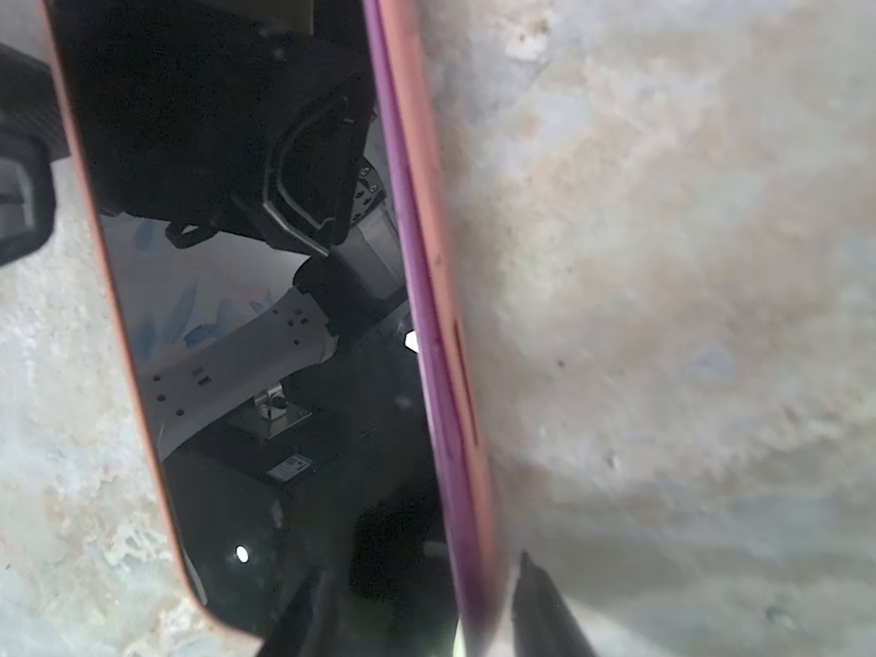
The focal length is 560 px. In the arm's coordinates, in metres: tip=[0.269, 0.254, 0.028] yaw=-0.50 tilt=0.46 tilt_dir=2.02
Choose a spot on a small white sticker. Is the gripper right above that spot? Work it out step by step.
Small white sticker: pixel (292, 466)
Going straight down, the gripper lands at: (418, 600)
Offset right in the image ≈ -0.025 m
Offset up in the image ≈ 0.017 m
Image right, in the arm's axes = (cos(yaw), sin(yaw)) = (cos(-0.50), sin(-0.50)) = (0.878, -0.479)
Image up, in the arm's axes = (-sin(yaw), cos(yaw)) = (0.479, 0.878)
Move = offset right * image right + offset up * image up = -0.025 * (0.878, -0.479) + 0.017 * (0.479, 0.878) = (-0.014, 0.027) m
Target = tip + move = (0.269, 0.254) + (-0.014, 0.027) = (0.255, 0.281) m
Distance to move = sqrt((-0.014)^2 + 0.027^2) = 0.030 m
Lined up (within 0.02 m)? 0.030 >= 0.02, so no
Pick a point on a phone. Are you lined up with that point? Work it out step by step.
Phone: pixel (256, 211)
Going straight down, the gripper lands at: (418, 600)
Offset right in the image ≈ -0.030 m
Offset up in the image ≈ 0.060 m
Image right, in the arm's axes = (cos(yaw), sin(yaw)) = (cos(-0.50), sin(-0.50)) = (0.878, -0.479)
Image up, in the arm's axes = (-sin(yaw), cos(yaw)) = (0.479, 0.878)
Move = offset right * image right + offset up * image up = -0.030 * (0.878, -0.479) + 0.060 * (0.479, 0.878) = (0.002, 0.067) m
Target = tip + move = (0.269, 0.254) + (0.002, 0.067) = (0.271, 0.321) m
Distance to move = sqrt(0.002^2 + 0.067^2) = 0.067 m
Lined up (within 0.02 m)? 0.067 >= 0.02, so no
